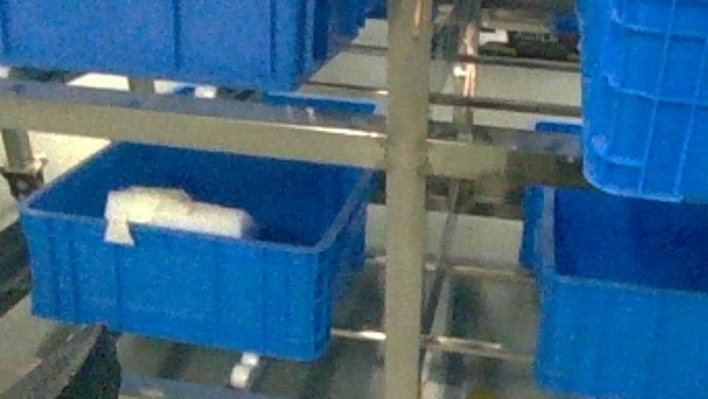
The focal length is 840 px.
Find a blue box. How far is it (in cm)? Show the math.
Location: (254, 296)
Edge pixels: (23, 228), (355, 268)
Apparent size = √((355 - 23)² + (268 - 228)²) = 334 px
Real size ≈ 44.8 cm
Depth = focal length · real size / apparent size = 840 · 44.8 / 334 = 112.7 cm
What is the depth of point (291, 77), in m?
0.849
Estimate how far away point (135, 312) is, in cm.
112.2
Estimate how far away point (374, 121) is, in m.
0.813
